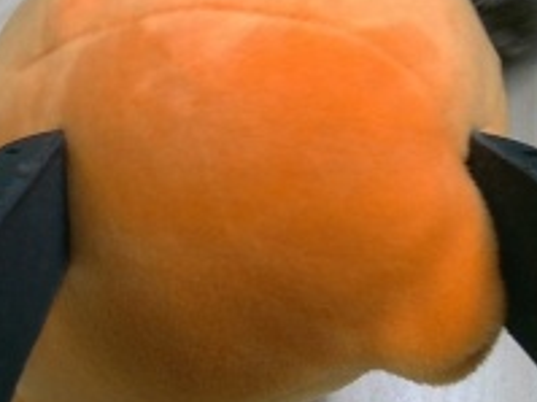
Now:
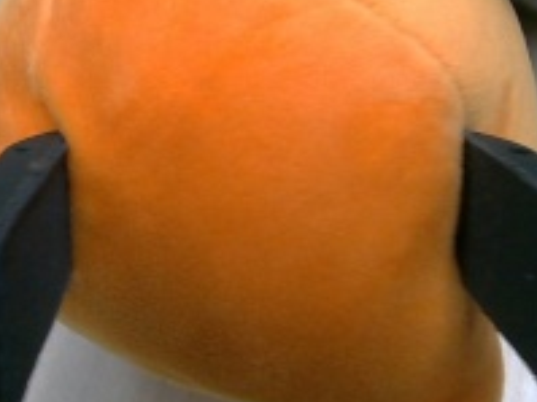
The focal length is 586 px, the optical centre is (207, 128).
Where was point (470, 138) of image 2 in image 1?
on the gripper
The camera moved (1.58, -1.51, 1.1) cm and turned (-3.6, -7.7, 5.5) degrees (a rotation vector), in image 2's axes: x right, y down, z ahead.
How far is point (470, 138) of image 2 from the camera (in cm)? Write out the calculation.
In image 1: it moves with the camera, so can't triangulate
Estimated depth ≈ 8.8 cm
